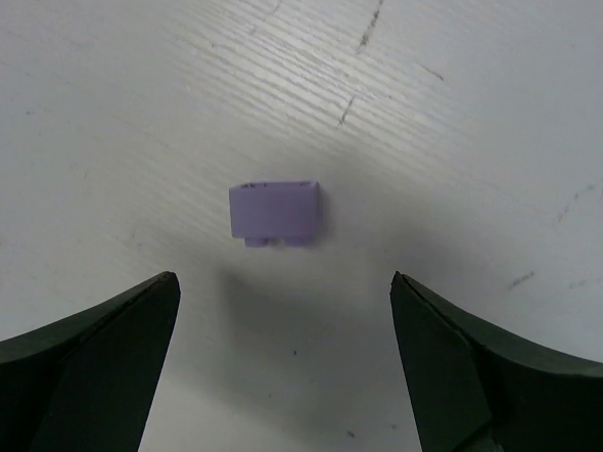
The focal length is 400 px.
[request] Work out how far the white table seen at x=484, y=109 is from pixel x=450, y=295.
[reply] 3.2 inches.
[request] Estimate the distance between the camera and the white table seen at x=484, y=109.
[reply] 6.6 inches.
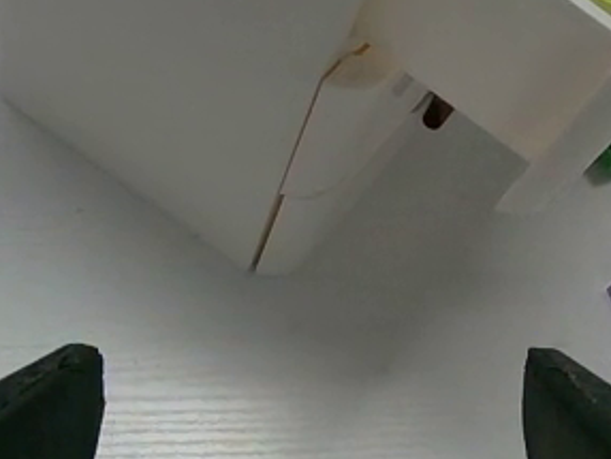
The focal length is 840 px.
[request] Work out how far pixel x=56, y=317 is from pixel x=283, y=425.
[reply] 4.7 inches.
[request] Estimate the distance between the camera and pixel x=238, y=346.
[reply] 16.2 inches.
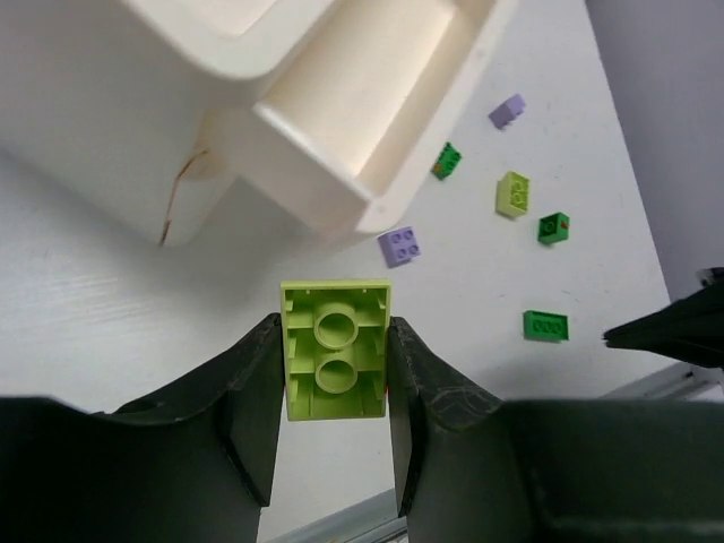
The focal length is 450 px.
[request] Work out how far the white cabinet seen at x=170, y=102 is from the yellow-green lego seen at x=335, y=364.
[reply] 4.8 inches.
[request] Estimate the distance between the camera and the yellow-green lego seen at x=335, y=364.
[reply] 5.5 inches.
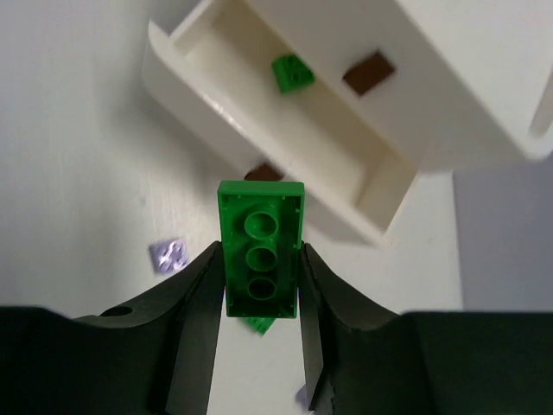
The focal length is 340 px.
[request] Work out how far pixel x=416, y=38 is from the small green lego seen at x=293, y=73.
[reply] 5.4 inches.
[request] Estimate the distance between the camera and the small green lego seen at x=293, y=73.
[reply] 12.6 inches.
